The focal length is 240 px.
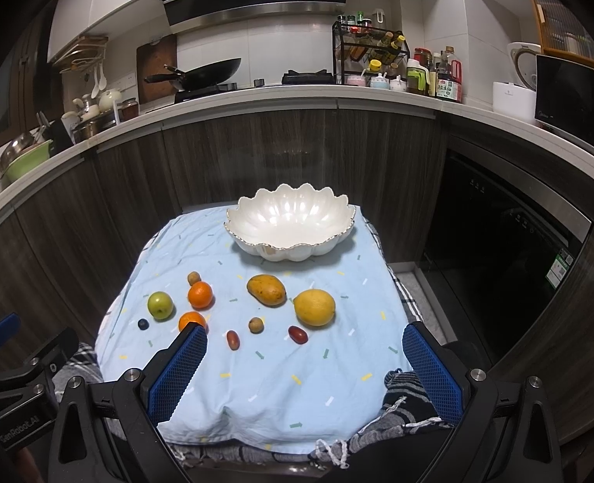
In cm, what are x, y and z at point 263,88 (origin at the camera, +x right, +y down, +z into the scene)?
(-10.3, -45.5, 60.2)

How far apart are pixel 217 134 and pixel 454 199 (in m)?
0.82

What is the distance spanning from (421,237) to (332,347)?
0.80 metres

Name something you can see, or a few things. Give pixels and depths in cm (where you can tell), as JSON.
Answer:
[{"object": "orange", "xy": [190, 318]}, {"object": "oven door", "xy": [494, 258], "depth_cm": 51.0}]

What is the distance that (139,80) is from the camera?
3.014ft

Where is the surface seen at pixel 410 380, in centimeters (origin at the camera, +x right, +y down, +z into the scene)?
(13.0, 15.8, 21.9)

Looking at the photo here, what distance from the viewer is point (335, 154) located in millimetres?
754

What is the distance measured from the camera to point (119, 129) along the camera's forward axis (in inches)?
24.25

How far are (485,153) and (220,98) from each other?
2.599ft

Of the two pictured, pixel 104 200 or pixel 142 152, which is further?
pixel 104 200

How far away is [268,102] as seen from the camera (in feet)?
2.13

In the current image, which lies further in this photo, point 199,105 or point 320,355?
point 199,105

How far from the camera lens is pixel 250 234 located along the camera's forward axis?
1.801ft

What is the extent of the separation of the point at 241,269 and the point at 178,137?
54.9 centimetres

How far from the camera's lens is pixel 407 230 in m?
0.93

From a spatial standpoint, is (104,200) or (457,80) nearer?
(457,80)

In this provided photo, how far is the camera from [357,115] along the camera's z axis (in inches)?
26.56

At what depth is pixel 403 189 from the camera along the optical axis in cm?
82.4
